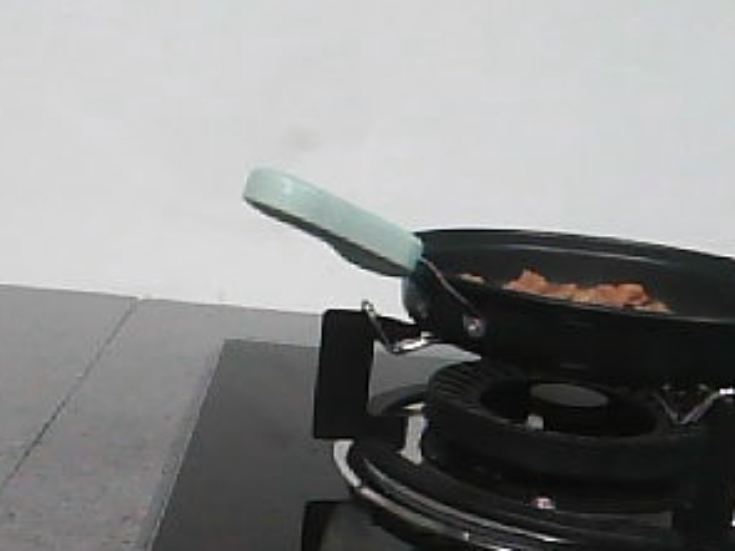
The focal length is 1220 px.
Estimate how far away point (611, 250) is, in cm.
52.9
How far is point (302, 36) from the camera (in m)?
0.69
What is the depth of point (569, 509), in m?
0.42
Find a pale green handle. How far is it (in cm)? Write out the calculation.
Location: (327, 218)
Endpoints: (244, 182), (415, 263)
Span in the image = sqrt((415 - 244)**2 + (263 - 182)**2) = 189 px
Actual span ~ 6.0 cm
Distance from the camera = focal length * actual span / span in the image = 1220 * 6.0 / 189 = 38.7 cm
